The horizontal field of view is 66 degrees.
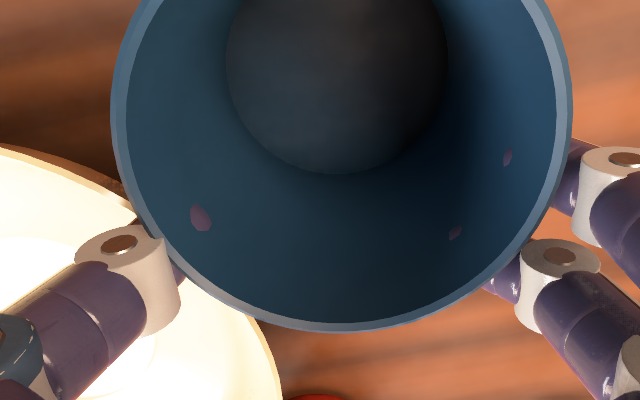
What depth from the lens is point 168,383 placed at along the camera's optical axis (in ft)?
0.856

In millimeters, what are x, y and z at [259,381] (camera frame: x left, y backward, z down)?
(27, -221, 81)

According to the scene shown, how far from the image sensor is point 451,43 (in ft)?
0.547

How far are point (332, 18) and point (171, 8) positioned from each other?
0.285ft

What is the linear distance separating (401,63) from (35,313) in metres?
0.139

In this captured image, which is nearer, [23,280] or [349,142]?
[349,142]

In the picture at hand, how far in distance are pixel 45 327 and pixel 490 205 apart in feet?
0.318

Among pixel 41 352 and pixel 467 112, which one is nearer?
pixel 41 352

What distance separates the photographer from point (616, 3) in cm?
18.5

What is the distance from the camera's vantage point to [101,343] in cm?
9.0

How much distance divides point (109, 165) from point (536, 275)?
0.179 m

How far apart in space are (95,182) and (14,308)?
78 millimetres

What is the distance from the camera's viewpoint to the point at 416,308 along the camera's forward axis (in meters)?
0.113

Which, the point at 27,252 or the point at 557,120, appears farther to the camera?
the point at 27,252

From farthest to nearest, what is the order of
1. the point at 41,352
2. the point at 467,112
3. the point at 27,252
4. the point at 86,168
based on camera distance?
the point at 27,252
the point at 86,168
the point at 467,112
the point at 41,352

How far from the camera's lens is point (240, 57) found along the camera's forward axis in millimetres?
177

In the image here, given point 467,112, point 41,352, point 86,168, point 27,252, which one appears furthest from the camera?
point 27,252

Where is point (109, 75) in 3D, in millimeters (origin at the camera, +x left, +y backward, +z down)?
(84, -197, -50)

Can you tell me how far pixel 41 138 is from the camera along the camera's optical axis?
0.687 feet

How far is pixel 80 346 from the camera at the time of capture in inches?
3.39

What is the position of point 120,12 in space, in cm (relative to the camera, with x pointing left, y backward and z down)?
(7.5, -18.6, -7.1)

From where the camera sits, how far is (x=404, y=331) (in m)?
0.260

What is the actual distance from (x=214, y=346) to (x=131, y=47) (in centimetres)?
18.3
